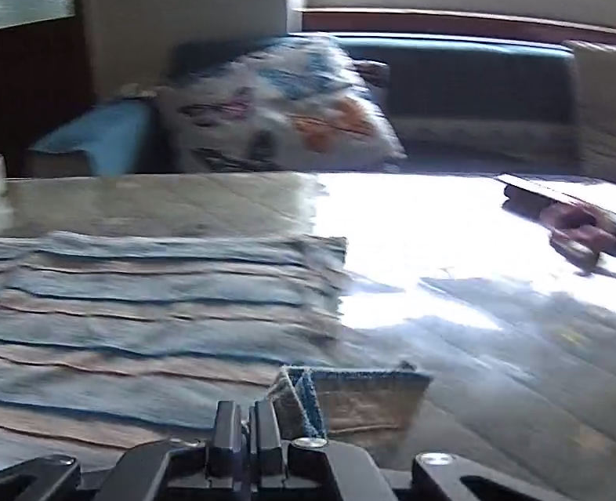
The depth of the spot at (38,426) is 11.5 inches.
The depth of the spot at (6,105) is 91.7 inches.
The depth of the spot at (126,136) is 61.1 inches.
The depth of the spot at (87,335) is 15.1 inches.
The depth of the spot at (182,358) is 14.0 inches.
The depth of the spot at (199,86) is 67.5 inches.
